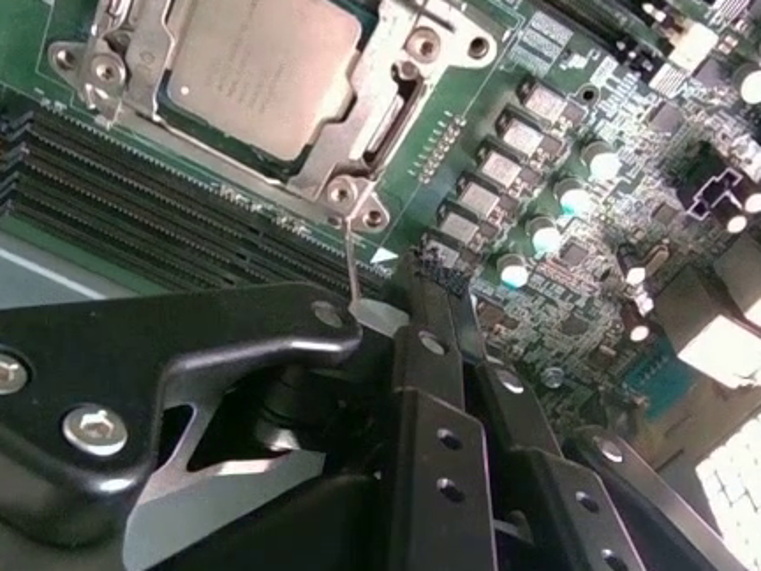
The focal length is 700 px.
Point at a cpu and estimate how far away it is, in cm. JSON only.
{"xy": [263, 48], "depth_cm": 17.4}
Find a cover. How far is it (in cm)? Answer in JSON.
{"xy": [388, 101], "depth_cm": 18.1}
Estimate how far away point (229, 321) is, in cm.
9.9
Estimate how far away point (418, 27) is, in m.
0.170
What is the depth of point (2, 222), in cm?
21.5
